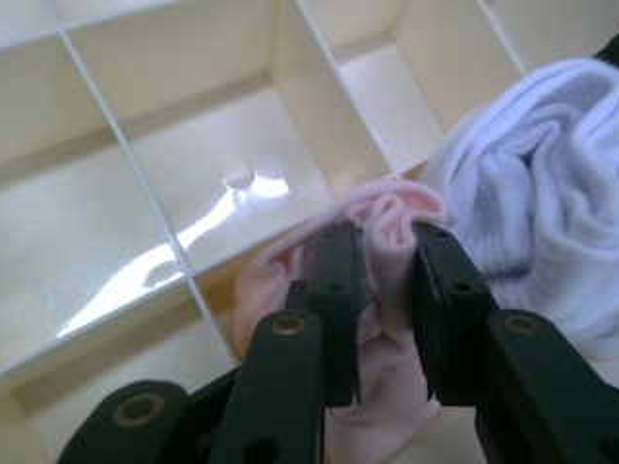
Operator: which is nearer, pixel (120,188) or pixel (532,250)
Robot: Pixel (532,250).
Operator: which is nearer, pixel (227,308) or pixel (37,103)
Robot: Pixel (37,103).
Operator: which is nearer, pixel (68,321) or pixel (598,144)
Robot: Pixel (598,144).
